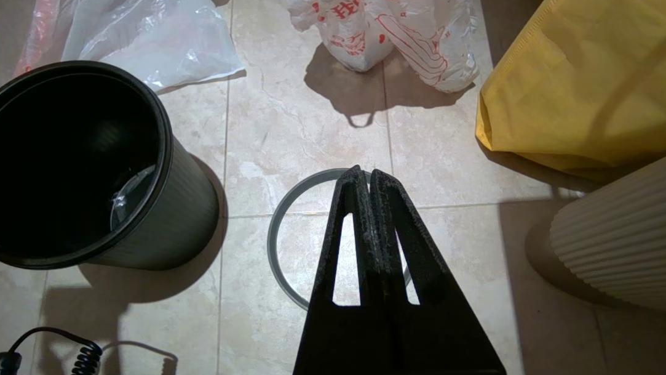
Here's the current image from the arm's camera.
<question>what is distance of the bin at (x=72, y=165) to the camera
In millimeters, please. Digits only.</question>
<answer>617</answer>
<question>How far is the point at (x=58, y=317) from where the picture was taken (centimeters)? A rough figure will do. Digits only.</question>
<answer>66</answer>
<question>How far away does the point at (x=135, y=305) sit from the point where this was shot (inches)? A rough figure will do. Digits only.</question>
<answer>26</answer>
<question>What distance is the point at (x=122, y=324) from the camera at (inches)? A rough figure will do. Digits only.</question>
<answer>26</answer>
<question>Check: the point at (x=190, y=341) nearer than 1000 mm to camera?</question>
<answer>yes</answer>
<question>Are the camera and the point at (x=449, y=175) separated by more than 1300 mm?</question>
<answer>no</answer>
